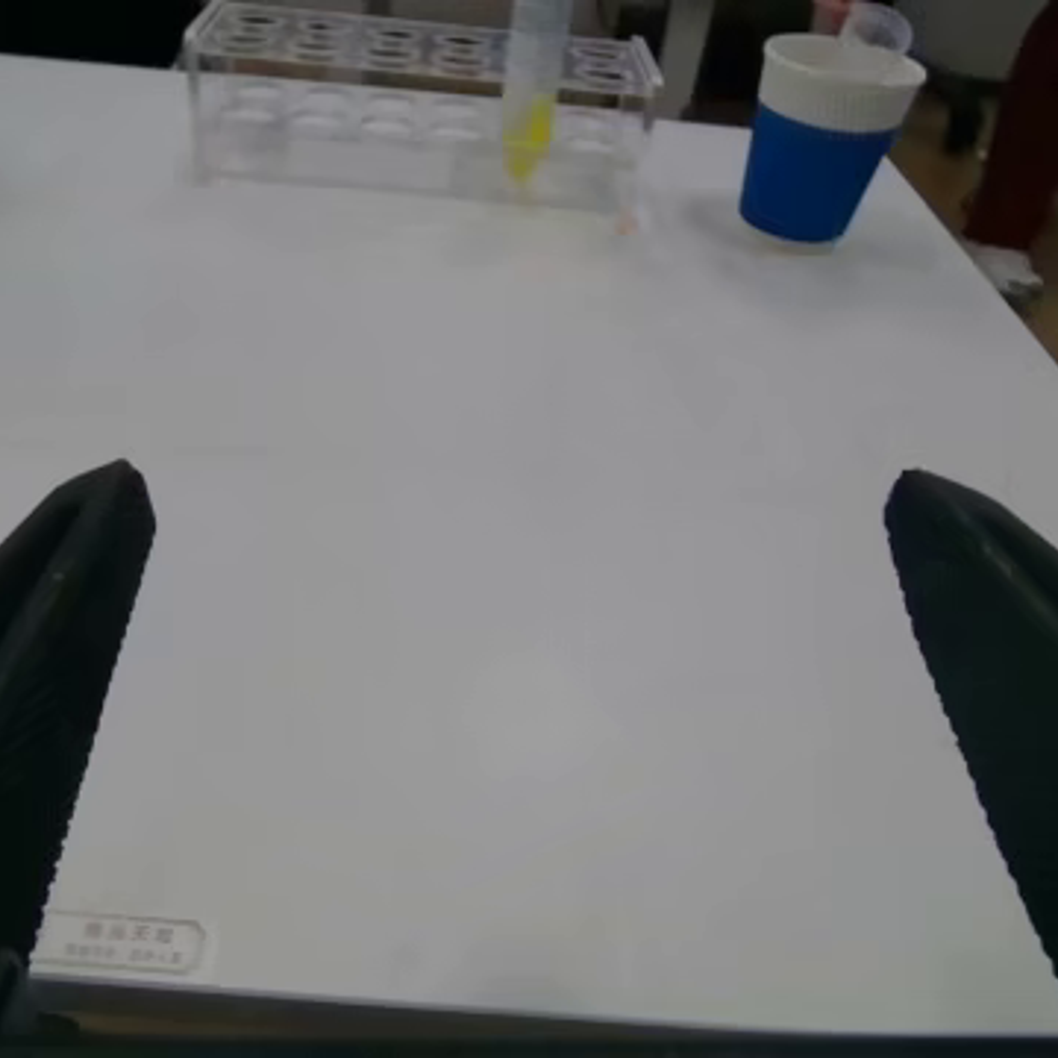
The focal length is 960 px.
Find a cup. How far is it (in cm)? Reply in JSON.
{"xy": [830, 101], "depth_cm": 44.7}
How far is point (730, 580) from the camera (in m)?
0.321
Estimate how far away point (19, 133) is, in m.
0.536
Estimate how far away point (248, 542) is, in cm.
31.6
